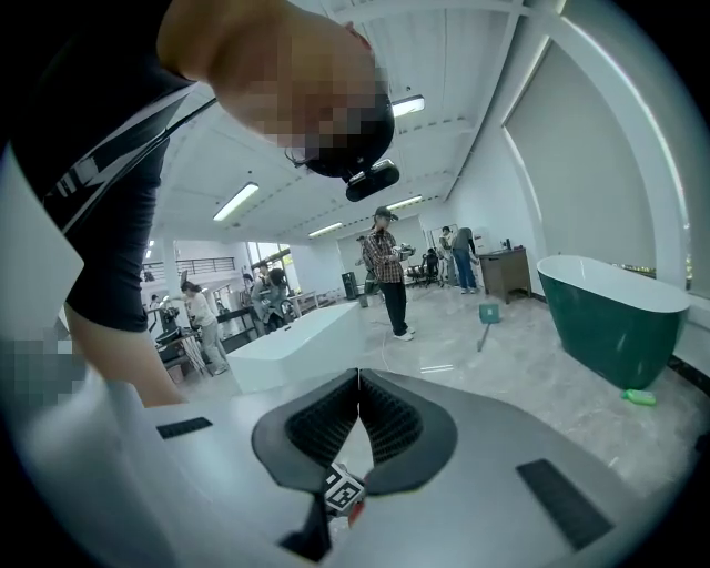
[request] distance from the point at [442, 158] to the low white partition at [294, 344]?
[reply] approximately 4.25 meters
[request] How much distance separates the camera from the low white partition at [294, 344]?
[reply] approximately 1.13 meters
[request] What depth would a depth sensor at the camera report for the point at [393, 358]?
[reply] approximately 1.65 meters
[request] Please report the distance between the lens and the point at [506, 343].
[reply] approximately 1.25 meters
[request] Farther one, the point at [336, 332] or the point at [335, 310]?
[reply] the point at [335, 310]
[request] Depth estimate for the point at [442, 158], please.
[reply] approximately 2.86 meters
